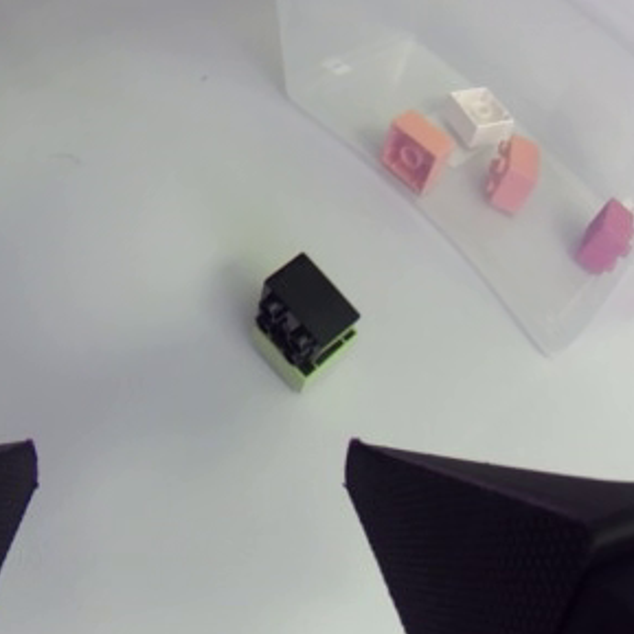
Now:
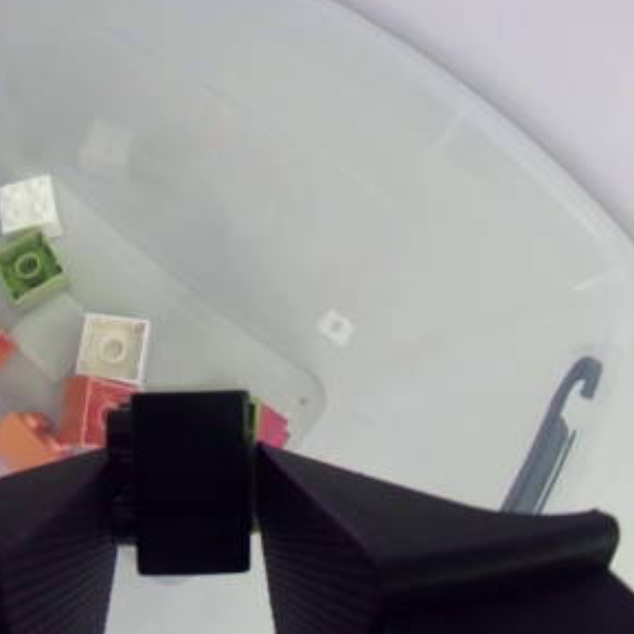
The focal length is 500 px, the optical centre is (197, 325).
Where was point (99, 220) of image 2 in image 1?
[466, 84]
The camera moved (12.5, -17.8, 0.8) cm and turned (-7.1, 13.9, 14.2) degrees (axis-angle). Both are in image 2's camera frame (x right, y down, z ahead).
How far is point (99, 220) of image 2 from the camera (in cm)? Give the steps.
In image 1: (466, 84)
Lens distortion: too large to triangulate
Depth by eye ≈ 28.5 cm
